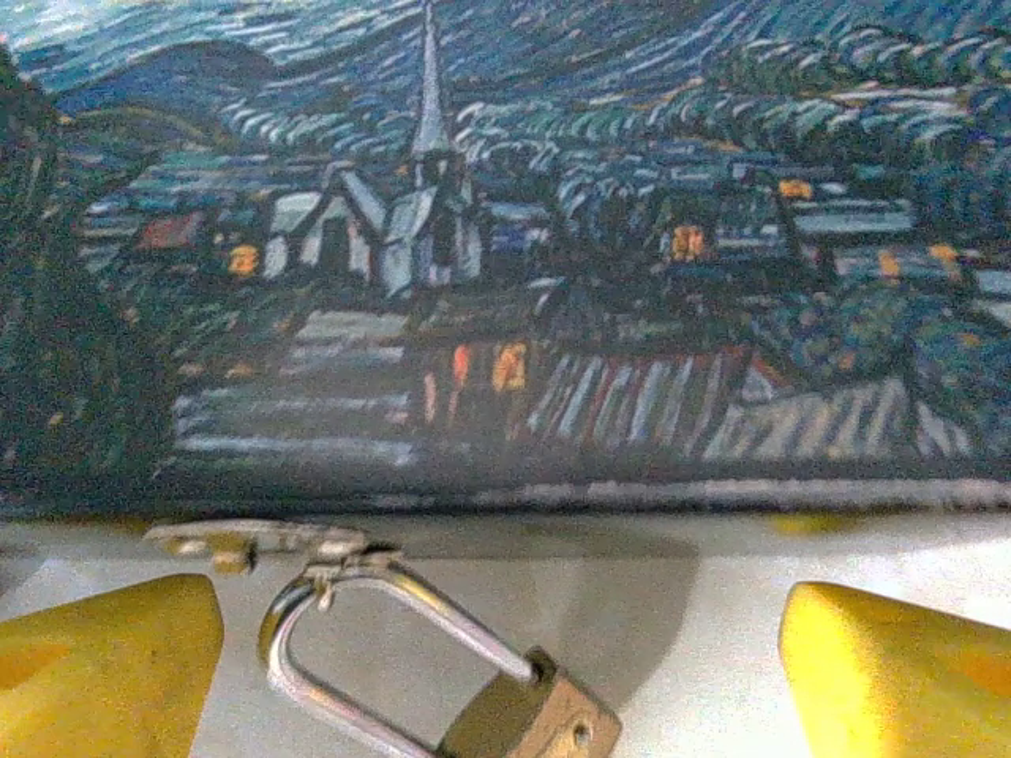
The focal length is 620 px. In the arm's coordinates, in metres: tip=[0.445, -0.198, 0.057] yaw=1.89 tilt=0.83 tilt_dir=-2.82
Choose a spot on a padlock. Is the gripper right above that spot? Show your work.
Padlock: pixel (529, 719)
Spot straight below the gripper: (500, 615)
Offset right in the picture ≈ 0.006 m
Offset up in the picture ≈ -0.017 m
Picture right, in the arm's axes = (cos(yaw), sin(yaw)) = (cos(1.89), sin(1.89)) = (-0.314, 0.949)
Picture up, in the arm's axes = (-sin(yaw), cos(yaw)) = (-0.949, -0.314)
Move = offset right × picture right + offset up × picture up = 0.006 × (-0.314, 0.949) + (-0.017) × (-0.949, -0.314) = (0.014, 0.011) m
Goal = tip + move = (0.445, -0.198) + (0.014, 0.011) = (0.459, -0.187) m
Length of the move = √(0.014² + 0.011²) = 0.018 m
Lined up (within 0.02 m)? 0.018 < 0.02, so yes
